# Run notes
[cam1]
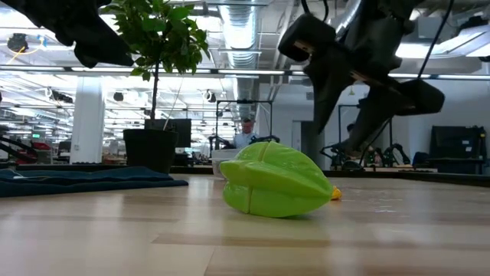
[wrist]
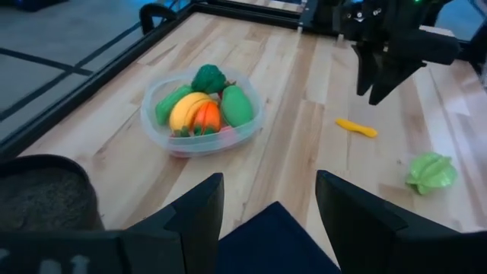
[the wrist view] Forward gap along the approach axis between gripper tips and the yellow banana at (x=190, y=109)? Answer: The approach depth from the fingertips to the yellow banana at (x=190, y=109) is about 270 millimetres.
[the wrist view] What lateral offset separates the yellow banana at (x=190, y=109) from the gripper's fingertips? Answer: Taken left-right from the claw, the yellow banana at (x=190, y=109) is located 95 millimetres left.
